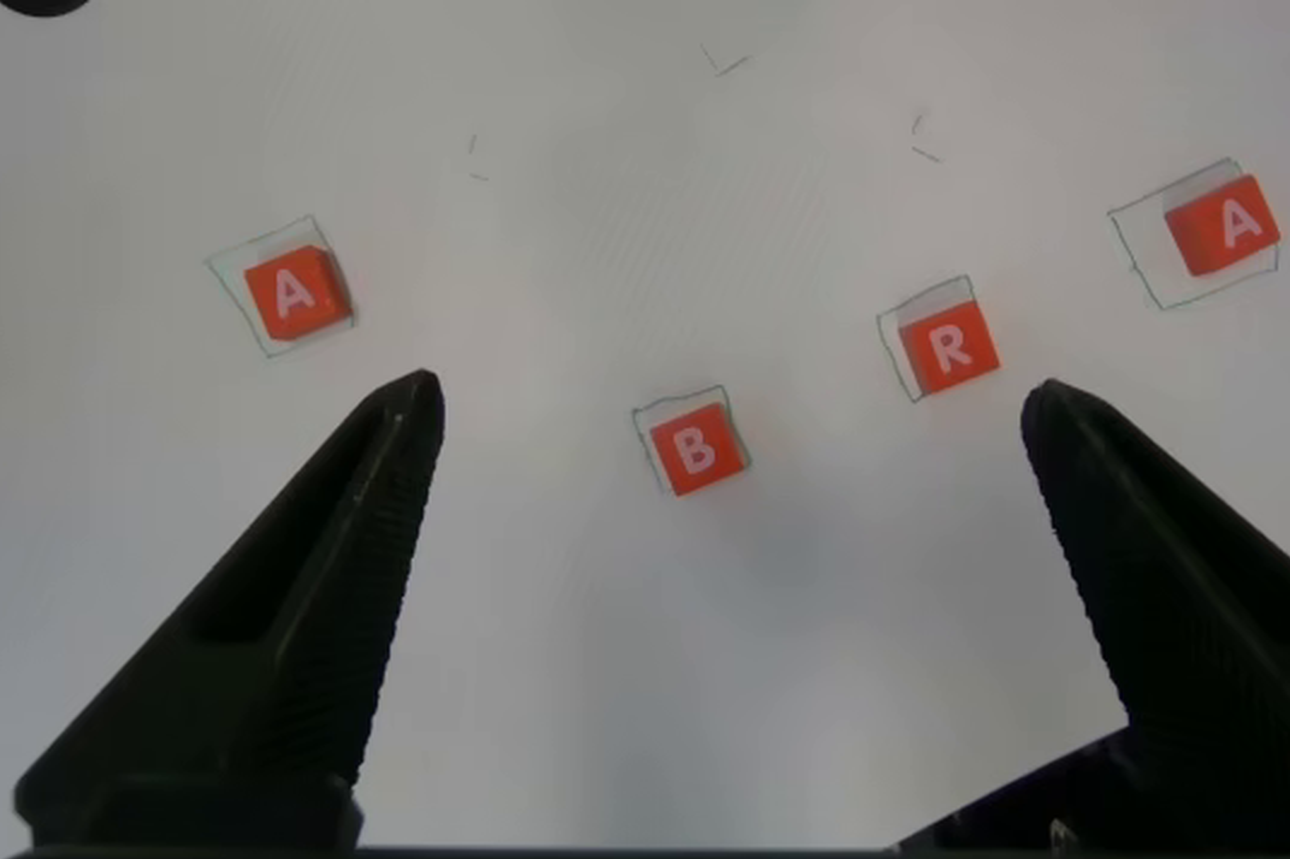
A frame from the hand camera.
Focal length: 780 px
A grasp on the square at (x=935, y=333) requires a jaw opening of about 39 mm.
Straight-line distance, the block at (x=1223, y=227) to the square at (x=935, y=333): 123 mm.
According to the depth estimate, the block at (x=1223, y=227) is 307 mm from the camera.
